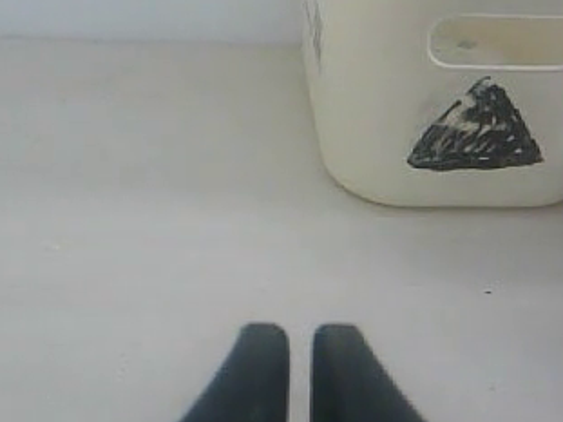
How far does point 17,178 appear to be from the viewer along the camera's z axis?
0.510 meters

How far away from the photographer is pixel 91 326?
40.8cm

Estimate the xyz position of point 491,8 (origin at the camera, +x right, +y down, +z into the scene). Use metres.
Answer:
(0.100, -0.097, 0.420)

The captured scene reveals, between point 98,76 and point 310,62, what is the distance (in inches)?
6.11

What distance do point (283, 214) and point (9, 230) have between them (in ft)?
0.469

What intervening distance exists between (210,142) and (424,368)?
0.224 m

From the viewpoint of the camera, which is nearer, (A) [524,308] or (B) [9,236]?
(A) [524,308]

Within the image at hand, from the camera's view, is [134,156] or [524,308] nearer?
[524,308]

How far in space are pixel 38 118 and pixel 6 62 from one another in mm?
91

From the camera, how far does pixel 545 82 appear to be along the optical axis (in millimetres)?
452

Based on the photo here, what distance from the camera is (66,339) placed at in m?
0.400

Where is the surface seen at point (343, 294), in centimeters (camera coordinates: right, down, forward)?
(3.0, 4.0, 43.4)

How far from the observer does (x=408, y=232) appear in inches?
18.91

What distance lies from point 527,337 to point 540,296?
0.115ft

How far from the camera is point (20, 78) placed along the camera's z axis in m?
0.617

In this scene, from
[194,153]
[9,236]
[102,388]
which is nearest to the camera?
[102,388]

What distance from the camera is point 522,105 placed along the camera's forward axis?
18.06 inches

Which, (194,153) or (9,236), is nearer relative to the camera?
(9,236)

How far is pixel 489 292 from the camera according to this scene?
0.439 metres

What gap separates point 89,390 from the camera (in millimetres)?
375

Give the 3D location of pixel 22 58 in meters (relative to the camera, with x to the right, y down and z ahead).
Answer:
(-0.185, -0.109, 0.645)

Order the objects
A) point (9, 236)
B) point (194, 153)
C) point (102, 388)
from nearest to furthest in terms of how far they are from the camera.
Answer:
point (102, 388), point (9, 236), point (194, 153)

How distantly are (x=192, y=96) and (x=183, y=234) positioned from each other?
16.3 cm
